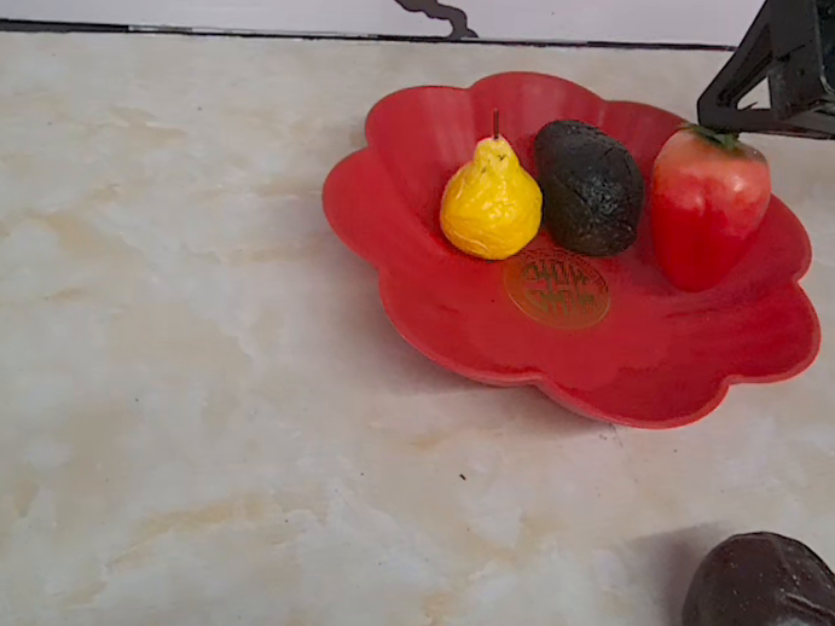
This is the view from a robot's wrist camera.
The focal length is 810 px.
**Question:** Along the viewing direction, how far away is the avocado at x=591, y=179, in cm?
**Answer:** Roughly 43.5 centimeters.

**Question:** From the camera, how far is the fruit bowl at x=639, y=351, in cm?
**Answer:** 42.2 centimeters.

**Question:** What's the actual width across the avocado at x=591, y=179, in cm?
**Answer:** Around 5.7 centimeters, I'd say.

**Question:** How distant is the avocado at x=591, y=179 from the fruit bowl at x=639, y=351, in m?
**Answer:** I'd say 0.089 meters.

